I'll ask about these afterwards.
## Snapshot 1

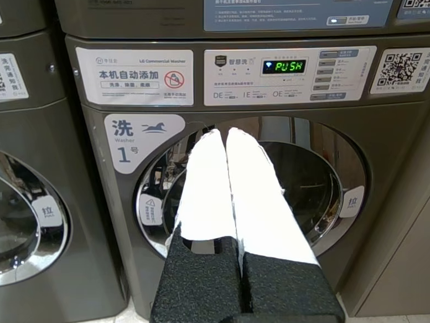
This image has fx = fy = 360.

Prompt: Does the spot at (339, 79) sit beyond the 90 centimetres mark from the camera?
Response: Nope

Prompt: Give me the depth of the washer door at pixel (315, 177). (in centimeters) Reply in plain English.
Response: Estimated at 80.5 centimetres.

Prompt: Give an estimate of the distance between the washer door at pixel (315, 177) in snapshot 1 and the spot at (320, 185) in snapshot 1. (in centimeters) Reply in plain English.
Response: About 3.3 centimetres, straight-line.

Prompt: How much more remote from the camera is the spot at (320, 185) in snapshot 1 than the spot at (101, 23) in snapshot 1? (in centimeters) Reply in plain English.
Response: Depth difference is 30.2 centimetres.

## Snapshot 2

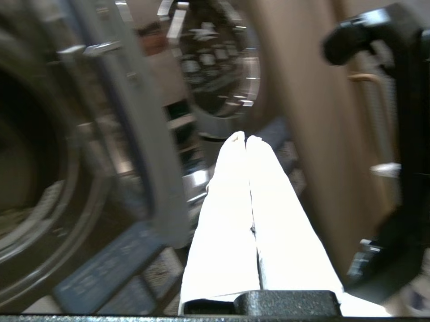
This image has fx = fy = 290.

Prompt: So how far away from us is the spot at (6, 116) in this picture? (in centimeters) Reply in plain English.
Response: 56.4 centimetres.

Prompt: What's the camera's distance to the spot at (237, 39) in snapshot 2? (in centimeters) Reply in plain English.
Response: Depth: 96.2 centimetres.

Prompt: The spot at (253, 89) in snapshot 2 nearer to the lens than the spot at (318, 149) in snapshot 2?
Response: Yep

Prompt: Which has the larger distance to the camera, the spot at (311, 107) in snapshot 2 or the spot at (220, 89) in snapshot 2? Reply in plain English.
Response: The spot at (311, 107) in snapshot 2 is the farther one.

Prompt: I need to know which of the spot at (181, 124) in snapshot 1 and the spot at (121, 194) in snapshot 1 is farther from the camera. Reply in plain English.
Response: The more distant is the spot at (121, 194) in snapshot 1.

